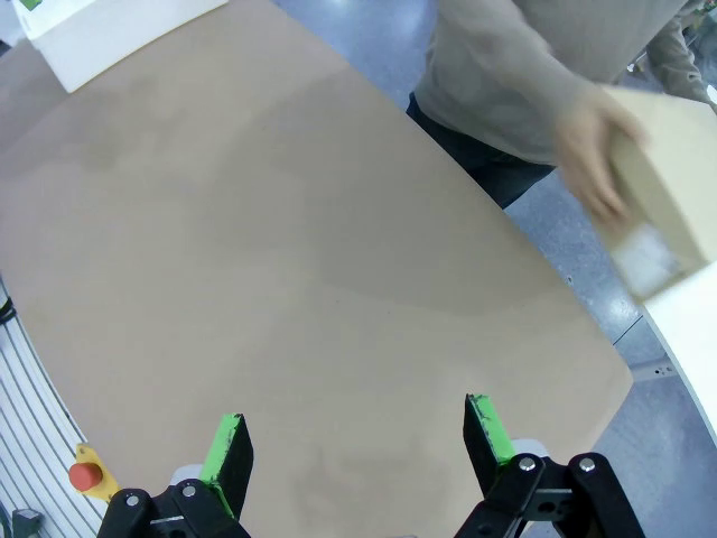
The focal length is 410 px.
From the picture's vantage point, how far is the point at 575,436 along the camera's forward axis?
17.94 inches

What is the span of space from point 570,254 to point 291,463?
158.7 cm

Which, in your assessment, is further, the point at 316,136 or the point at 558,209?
the point at 558,209

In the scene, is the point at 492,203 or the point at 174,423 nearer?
the point at 174,423

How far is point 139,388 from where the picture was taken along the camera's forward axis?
1.313 feet

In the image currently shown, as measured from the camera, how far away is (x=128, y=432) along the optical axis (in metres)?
0.38

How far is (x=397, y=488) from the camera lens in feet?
1.35

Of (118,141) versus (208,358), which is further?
(118,141)

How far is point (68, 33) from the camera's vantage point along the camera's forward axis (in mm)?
394

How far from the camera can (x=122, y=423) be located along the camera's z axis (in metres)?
0.39

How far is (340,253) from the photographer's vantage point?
480mm

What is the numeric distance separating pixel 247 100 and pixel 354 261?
28.4 centimetres

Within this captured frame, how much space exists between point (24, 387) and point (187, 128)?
48.9cm

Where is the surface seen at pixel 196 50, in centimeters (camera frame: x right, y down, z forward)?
(-25.9, -36.6, 54.5)

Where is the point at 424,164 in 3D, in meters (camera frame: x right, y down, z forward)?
(0.091, -0.156, 0.535)

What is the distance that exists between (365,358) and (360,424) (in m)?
0.07

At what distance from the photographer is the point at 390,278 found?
480 mm
